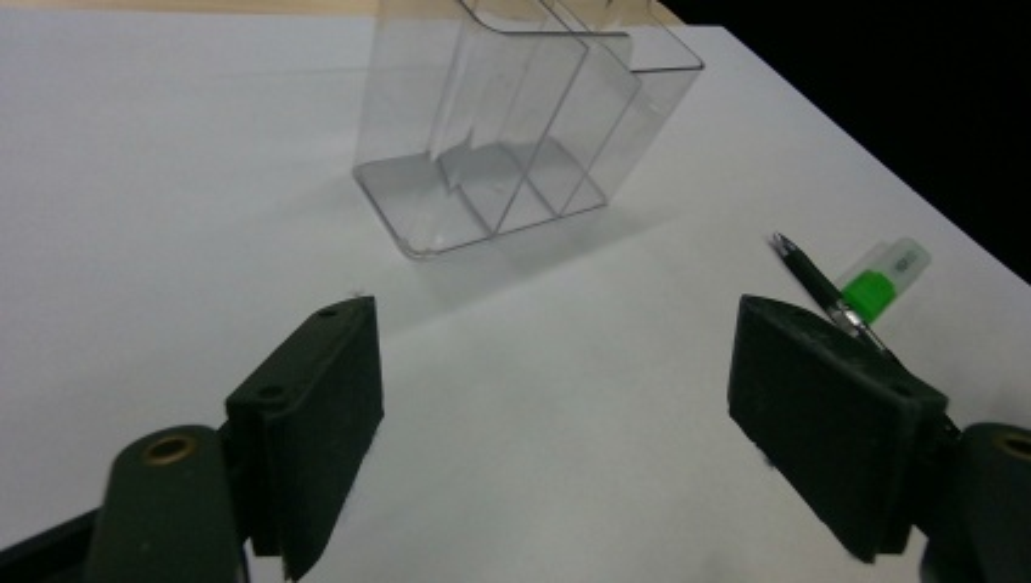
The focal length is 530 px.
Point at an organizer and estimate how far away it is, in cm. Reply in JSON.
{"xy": [524, 91], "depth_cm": 16.8}
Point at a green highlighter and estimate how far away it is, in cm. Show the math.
Location: (881, 280)
Edges: (871, 262), (900, 291)
Span in pixels = sqrt((900 - 871)^2 + (291 - 262)^2) = 41 px
Real span: about 2.4 cm
Depth = focal length * real span / span in pixels = 530 * 2.4 / 41 = 31.0 cm
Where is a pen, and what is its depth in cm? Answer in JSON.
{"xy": [801, 263], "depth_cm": 30.9}
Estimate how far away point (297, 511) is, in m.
0.067
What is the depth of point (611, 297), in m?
0.246
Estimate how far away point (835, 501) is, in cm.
7.6
